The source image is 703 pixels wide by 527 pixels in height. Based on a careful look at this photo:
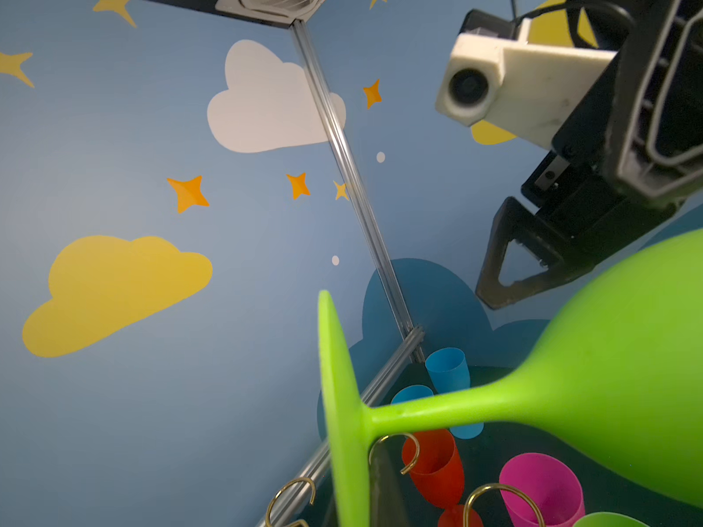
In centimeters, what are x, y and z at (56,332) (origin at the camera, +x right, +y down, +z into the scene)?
(-38.7, 8.5, 39.7)

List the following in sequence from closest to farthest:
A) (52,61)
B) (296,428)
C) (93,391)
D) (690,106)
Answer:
(690,106)
(93,391)
(52,61)
(296,428)

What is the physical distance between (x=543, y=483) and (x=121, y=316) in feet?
2.06

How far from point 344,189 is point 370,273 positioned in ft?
0.77

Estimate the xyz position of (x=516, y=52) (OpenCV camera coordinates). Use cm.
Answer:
(8.4, -9.8, 15.6)

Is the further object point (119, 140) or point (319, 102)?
point (319, 102)

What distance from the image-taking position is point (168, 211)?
521mm

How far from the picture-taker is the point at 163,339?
481mm

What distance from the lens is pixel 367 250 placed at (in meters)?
0.89

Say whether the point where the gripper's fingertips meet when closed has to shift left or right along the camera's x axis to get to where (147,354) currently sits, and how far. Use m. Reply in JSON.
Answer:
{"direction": "left", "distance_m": 0.319}

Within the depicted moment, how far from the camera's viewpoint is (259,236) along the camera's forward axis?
2.093ft

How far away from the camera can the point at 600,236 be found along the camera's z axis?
6.83 inches

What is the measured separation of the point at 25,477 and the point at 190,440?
0.611 ft

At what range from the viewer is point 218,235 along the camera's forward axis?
57.5 cm

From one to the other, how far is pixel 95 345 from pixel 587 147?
57.6cm

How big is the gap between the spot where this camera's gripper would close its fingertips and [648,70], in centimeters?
15.8

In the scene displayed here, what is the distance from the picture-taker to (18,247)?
1.277ft

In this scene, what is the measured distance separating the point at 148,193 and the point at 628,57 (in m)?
0.58

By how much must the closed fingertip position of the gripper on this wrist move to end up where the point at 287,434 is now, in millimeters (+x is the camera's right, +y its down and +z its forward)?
(-139, 282, 521)

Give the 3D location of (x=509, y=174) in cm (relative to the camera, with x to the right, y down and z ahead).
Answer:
(34.1, -17.5, 64.6)

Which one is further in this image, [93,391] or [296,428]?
[296,428]

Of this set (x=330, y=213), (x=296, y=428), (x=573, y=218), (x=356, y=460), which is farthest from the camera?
(x=330, y=213)

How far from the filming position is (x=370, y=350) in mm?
839

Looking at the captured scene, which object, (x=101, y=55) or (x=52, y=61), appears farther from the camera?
(x=101, y=55)

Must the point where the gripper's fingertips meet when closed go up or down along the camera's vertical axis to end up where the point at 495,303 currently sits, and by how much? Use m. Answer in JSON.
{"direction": "up", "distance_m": 0.037}

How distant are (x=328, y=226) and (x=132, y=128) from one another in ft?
1.37

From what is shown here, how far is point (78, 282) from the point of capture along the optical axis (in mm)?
423
